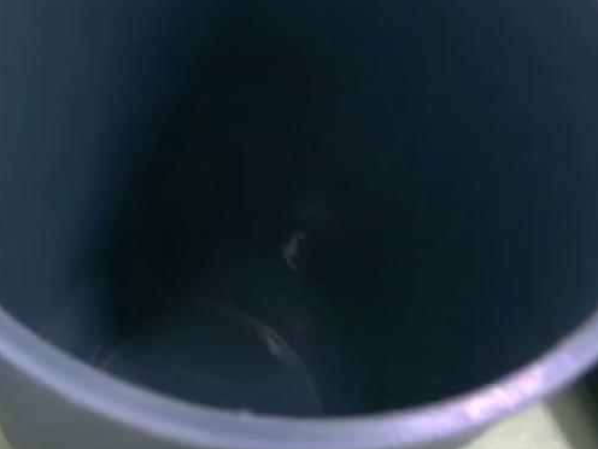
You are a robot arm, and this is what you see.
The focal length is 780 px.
Estimate how far from the lens the spot at (371, 173) is.
11.6 centimeters
Quick one: depth of the spot at (135, 27)?
9.8 centimeters
Which has more distance from the camera: the spot at (170, 161) or the spot at (513, 198)?
the spot at (170, 161)
Now find how far the spot at (513, 198) is from the spot at (145, 82).
5.1 centimeters
How far back from the lens is the spot at (300, 27)?
10.4 centimeters
How far is the spot at (145, 82) from me, looking through this camera?
10.6 centimeters
